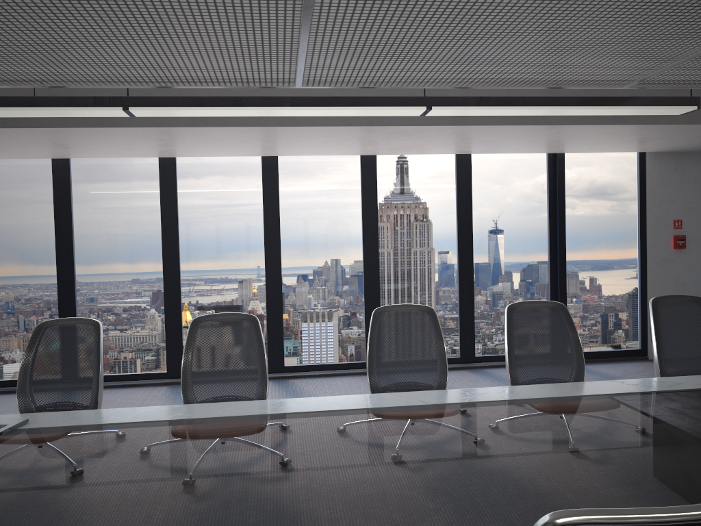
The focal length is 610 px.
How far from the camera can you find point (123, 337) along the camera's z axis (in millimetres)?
6881

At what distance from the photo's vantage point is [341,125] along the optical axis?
5.14 m

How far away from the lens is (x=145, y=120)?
4953 millimetres

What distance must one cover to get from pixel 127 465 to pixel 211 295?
188 inches

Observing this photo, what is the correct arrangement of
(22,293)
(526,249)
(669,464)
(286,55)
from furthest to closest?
(526,249)
(22,293)
(286,55)
(669,464)

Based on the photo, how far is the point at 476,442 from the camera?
2.44 meters

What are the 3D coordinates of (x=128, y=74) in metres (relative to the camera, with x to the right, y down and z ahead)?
(-0.96, -0.81, 2.63)

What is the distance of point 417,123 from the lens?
521 cm

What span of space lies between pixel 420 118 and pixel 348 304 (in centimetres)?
268

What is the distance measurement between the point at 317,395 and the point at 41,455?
3929 millimetres

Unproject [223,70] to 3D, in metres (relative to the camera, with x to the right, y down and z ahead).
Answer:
(-0.54, -0.82, 2.60)

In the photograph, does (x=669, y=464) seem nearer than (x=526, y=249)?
Yes

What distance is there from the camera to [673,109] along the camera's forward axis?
14.3ft

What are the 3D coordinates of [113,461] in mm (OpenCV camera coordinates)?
(-909, 764, 2332)

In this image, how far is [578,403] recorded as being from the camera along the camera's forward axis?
9.71ft

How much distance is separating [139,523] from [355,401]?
1460 millimetres

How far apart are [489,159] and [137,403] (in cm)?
480

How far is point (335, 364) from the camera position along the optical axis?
7.16 meters

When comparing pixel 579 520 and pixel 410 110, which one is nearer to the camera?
pixel 579 520

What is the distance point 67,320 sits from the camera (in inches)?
140

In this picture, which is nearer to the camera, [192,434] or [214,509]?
[214,509]

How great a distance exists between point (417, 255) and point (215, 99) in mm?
3805

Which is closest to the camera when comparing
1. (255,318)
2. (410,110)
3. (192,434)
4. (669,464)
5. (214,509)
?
(214,509)
